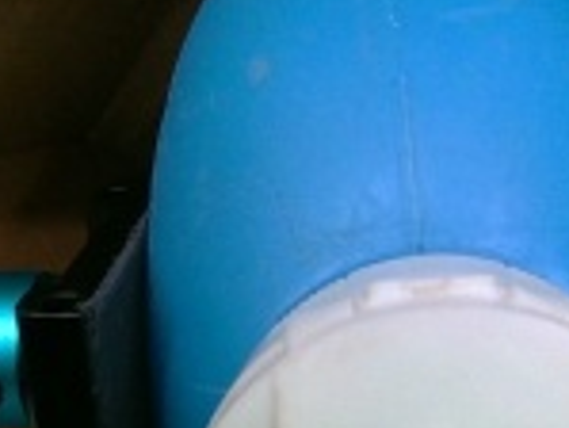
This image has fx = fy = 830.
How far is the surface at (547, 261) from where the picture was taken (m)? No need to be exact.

About 0.08 meters from the camera.

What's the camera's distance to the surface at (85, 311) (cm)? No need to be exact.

That's 8 centimeters.

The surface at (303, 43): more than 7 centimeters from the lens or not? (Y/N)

Y.

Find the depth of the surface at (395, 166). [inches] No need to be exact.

Estimated at 3 inches.

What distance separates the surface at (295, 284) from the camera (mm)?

77 millimeters from the camera.

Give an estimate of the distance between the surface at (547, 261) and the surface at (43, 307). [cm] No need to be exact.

5 centimeters

